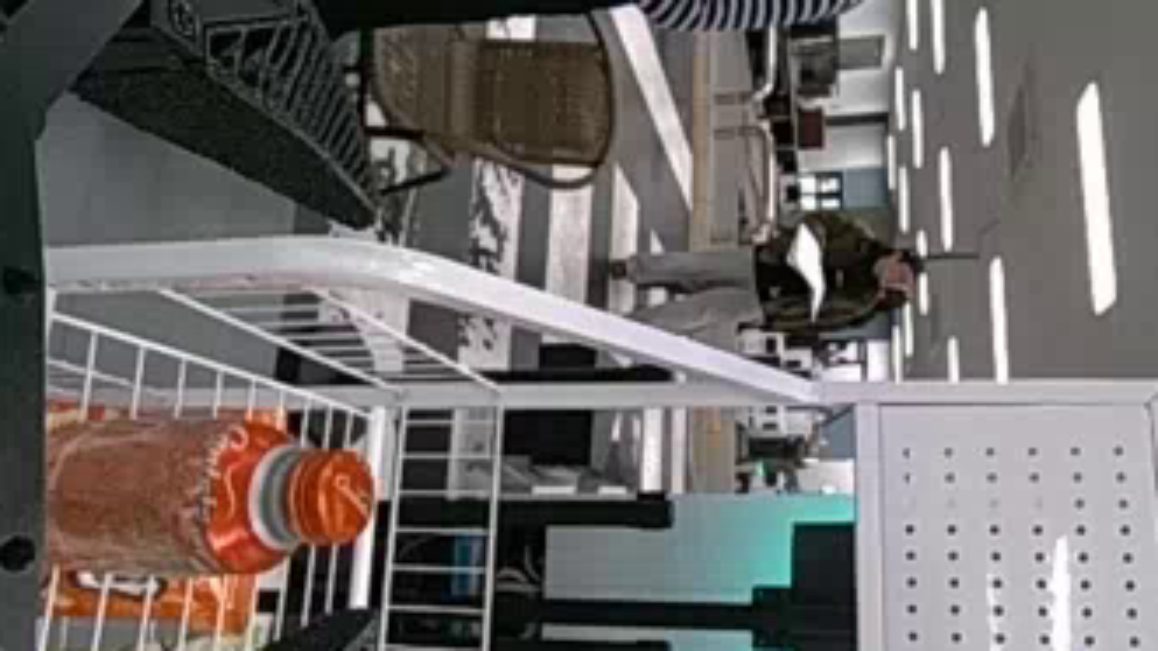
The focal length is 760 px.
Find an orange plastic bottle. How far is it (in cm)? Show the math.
Pixel: (166, 495)
Edges: (209, 418), (209, 575)
Span in the image = 575 − 418 = 157 px
Actual span ≈ 6.2 cm
Distance = focal length × actual span ÷ span in the image = 760 × 6.2 ÷ 157 = 30.0 cm
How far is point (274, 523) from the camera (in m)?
0.29
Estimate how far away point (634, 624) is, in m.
1.37
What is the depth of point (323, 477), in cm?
29.3
